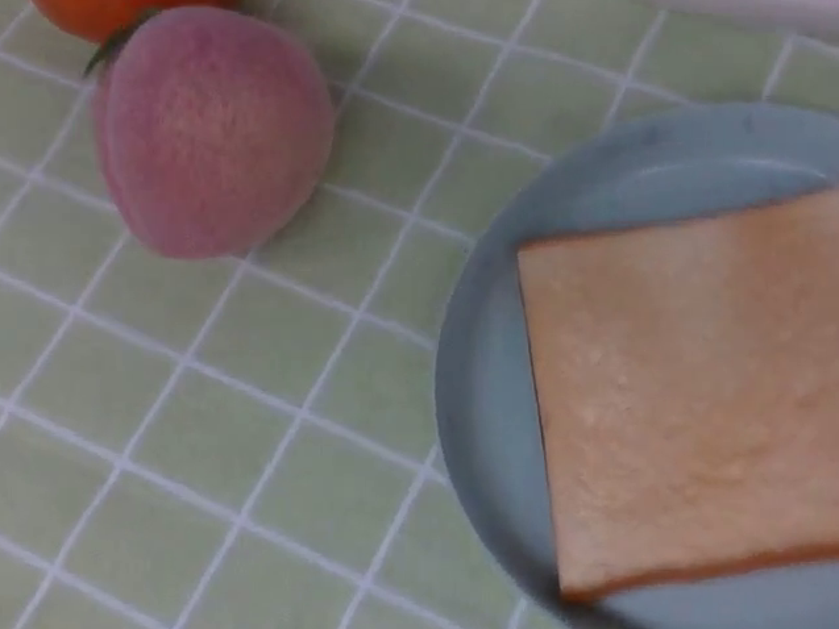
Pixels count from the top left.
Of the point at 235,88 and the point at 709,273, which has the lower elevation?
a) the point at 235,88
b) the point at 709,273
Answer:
b
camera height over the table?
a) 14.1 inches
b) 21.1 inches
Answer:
a
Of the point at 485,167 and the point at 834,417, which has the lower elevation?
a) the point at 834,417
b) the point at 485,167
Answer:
b
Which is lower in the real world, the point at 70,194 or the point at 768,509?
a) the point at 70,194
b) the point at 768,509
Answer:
a
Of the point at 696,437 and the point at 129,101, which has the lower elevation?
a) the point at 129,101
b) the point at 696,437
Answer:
b
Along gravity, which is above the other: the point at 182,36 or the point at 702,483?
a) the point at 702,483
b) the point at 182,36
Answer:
b
